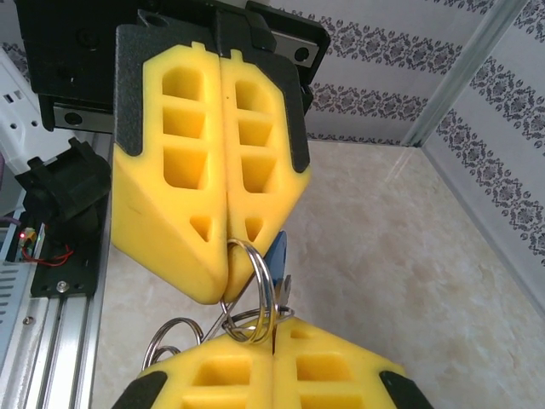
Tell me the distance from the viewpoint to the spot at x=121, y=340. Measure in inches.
15.6 inches
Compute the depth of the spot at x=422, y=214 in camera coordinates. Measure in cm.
69.0 centimeters
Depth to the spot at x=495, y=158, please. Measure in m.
0.715 meters
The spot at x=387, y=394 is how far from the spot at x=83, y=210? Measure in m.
0.427 meters
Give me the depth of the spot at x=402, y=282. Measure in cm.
56.1 centimeters
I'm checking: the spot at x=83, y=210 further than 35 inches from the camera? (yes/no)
No
